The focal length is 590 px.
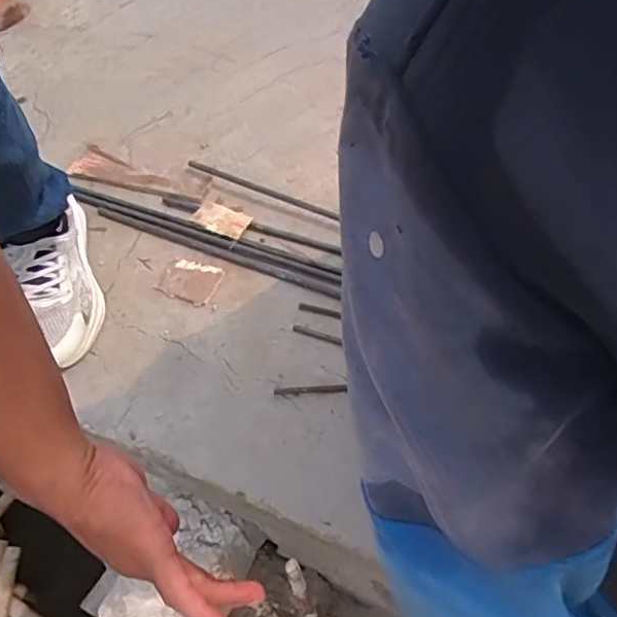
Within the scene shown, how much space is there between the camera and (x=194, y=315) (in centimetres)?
75.2

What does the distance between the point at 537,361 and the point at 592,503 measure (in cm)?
6.3

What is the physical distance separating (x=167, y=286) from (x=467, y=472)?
628 millimetres

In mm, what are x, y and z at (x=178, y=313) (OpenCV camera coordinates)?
(-165, 7, 756)

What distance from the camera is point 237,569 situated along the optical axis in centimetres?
83.2

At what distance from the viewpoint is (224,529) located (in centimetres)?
70.7

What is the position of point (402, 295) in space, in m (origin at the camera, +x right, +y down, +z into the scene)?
(0.029, -0.004, 0.178)

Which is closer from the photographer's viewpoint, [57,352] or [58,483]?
[58,483]

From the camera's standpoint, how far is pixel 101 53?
1091 mm

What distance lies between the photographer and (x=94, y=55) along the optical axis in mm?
1091

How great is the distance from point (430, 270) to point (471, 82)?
0.049m

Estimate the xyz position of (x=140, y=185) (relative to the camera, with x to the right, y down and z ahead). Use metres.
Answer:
(-0.248, -0.181, 0.881)

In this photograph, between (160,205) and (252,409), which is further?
(160,205)

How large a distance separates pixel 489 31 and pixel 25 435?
286 millimetres

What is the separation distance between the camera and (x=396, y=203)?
0.167 metres

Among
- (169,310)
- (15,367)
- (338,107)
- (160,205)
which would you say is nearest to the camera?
(15,367)

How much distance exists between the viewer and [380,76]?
0.166m

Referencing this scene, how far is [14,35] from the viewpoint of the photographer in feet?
3.693

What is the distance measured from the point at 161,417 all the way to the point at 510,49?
602 millimetres

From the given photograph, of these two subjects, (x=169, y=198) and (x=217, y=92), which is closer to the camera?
(x=169, y=198)

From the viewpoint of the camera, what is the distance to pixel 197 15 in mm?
1156

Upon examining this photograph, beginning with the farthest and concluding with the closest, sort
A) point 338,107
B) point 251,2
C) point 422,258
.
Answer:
point 251,2 > point 338,107 > point 422,258

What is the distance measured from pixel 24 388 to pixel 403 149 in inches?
9.37
